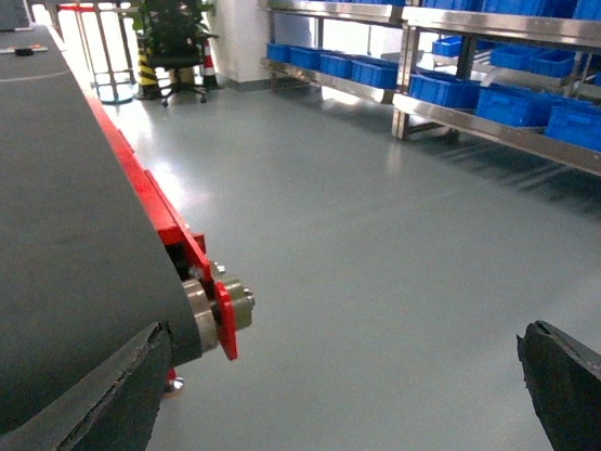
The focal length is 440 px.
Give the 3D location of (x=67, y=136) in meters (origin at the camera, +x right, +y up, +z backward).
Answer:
(-0.485, 0.186, -0.911)

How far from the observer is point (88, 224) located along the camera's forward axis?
0.582 metres

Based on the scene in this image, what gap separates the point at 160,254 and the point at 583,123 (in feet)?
7.602

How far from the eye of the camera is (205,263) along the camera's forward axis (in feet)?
1.651

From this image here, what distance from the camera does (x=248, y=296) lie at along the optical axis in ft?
1.649

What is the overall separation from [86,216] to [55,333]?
0.237 meters

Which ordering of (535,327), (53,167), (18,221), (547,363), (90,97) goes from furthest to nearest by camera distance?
(90,97) > (53,167) > (18,221) > (535,327) > (547,363)

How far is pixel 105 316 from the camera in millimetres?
430

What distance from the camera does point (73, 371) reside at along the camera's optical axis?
15.63 inches

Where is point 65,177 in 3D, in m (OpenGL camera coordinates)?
(-0.393, 0.080, -0.730)

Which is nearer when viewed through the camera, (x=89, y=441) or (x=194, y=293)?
(x=89, y=441)

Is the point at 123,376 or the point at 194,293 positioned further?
the point at 194,293

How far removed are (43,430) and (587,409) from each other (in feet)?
0.301

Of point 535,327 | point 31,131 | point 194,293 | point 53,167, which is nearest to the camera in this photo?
point 535,327

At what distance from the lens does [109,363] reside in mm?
85

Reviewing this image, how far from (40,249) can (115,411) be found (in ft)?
1.750

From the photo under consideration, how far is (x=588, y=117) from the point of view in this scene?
2.117m

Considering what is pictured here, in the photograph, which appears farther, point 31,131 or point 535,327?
point 31,131

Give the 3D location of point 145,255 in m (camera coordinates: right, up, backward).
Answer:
(-0.184, -0.036, -0.517)

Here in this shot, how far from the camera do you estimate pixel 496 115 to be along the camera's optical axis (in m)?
2.531

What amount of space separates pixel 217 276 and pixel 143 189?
263 mm

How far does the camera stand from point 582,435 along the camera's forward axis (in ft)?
0.257

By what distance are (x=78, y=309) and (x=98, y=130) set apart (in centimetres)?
61.8
